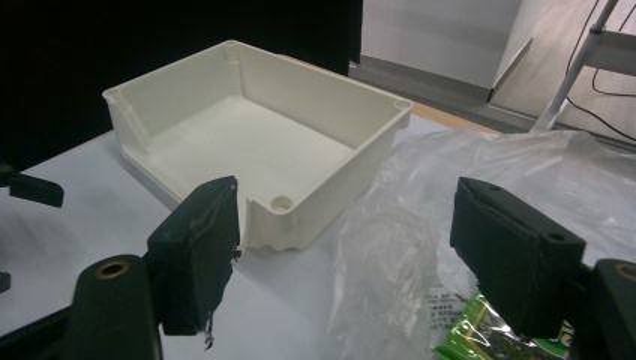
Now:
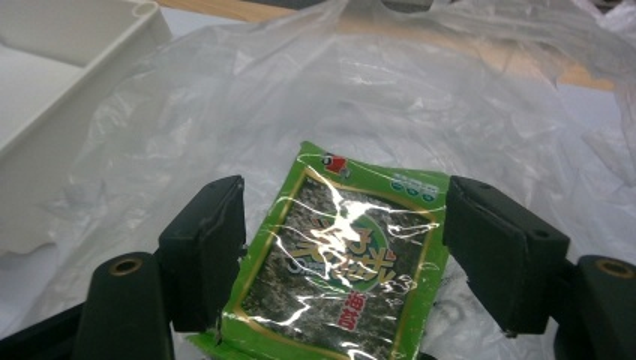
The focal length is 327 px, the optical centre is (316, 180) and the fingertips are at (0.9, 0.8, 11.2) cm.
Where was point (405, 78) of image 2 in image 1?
[604, 199]
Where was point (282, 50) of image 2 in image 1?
[515, 157]
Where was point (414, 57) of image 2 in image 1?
[615, 185]
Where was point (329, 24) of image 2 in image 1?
[556, 147]
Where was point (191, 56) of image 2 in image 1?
[443, 145]
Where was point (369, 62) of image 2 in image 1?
[577, 180]
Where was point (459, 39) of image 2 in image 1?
out of view
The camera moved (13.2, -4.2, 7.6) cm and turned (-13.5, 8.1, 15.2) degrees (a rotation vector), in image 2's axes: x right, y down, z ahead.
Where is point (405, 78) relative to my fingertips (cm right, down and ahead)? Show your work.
Match in image 1: (604, 199)
Lens distortion: small
Without the rotation = (604, 199) rotated by (13.5, -8.1, -15.2) degrees = (526, 58)
Parallax in x = 526 - 405 = 121 px
Pixels from centre = 526 - 316 = 210 px
Depth = (focal length × move right - pixels from centre × move ahead) / parallax = (327 × 13.2 - 210 × 7.6) / 121 = (4316.4 - 1596) / 121 = 2720.4 / 121 = 22.5 cm
Right of the camera = (x - centre x) × depth / focal length = (405 - 316) × 22.5 / 327 = 6.1 cm
Down from the camera = (y - centre y) × depth / focal length = (78 - 180) × 22.5 / 327 = -7.0 cm
From the fingertips = (right, down, depth) - fingertips = (6.1, -7.0, 22.5) - (0.9, 0.8, 11.2) = (5.2, -7.8, 11.3) cm
Between the fingers? no
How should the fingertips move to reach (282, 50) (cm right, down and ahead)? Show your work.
Match in image 1: (515, 157)
Lens distortion: small
Without the rotation = (515, 157) rotated by (13.5, -8.1, -15.2) degrees = (444, 36)
Parallax in x = 444 - 282 = 162 px
Pixels from centre = 444 - 316 = 128 px
Depth = (focal length × move right - pixels from centre × move ahead) / parallax = (327 × 13.2 - 128 × 7.6) / 162 = (4316.4 - 972.8) / 162 = 3343.6 / 162 = 20.6 cm
Right of the camera = (x - centre x) × depth / focal length = (282 - 316) × 20.6 / 327 = -2.1 cm
Down from the camera = (y - centre y) × depth / focal length = (50 - 180) × 20.6 / 327 = -8.2 cm
From the fingertips = (right, down, depth) - fingertips = (-2.1, -8.2, 20.6) - (0.9, 0.8, 11.2) = (-3.0, -9.0, 9.4) cm
Between the fingers? no
